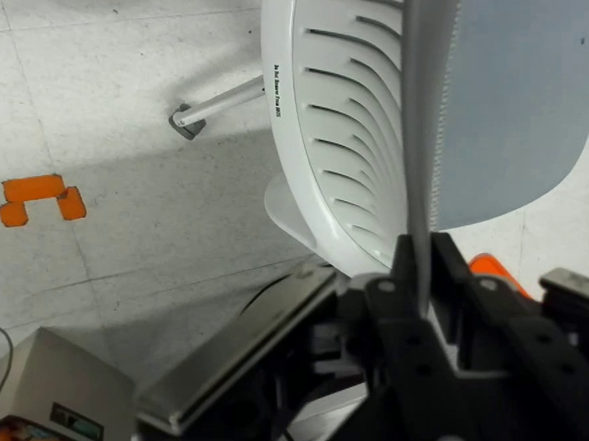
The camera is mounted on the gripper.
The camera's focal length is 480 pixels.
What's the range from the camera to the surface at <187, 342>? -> 49.9in
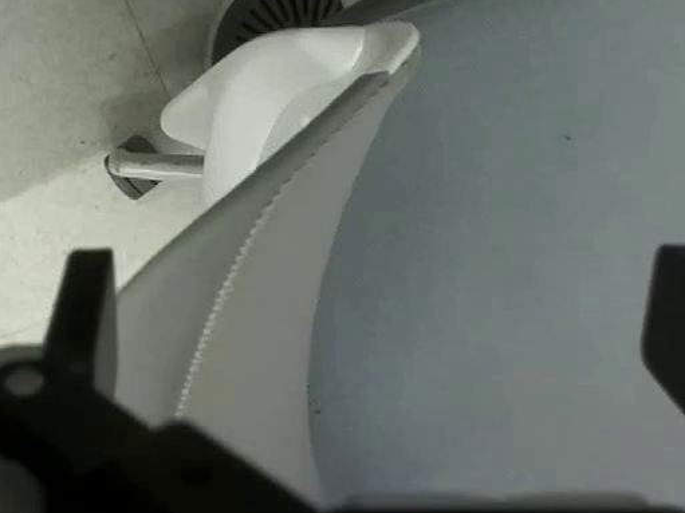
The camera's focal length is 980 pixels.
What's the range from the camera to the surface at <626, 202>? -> 27.0in
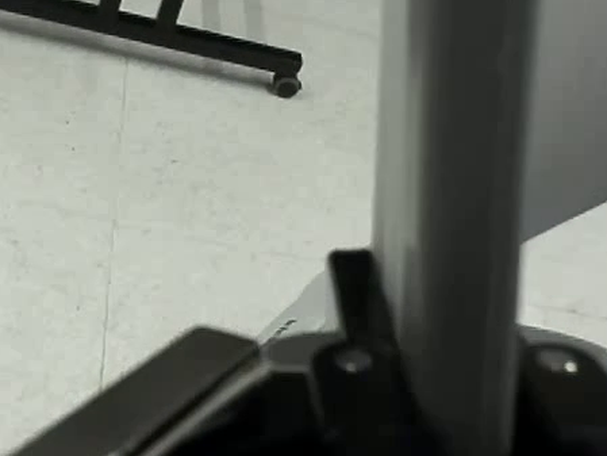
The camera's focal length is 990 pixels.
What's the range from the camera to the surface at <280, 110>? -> 63.2in
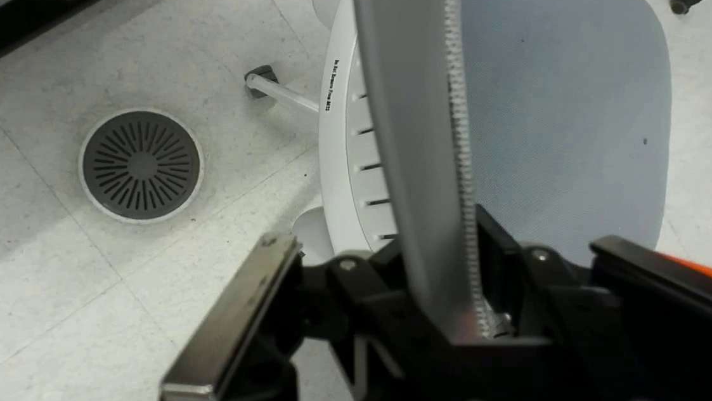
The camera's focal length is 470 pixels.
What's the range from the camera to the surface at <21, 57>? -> 37.3in
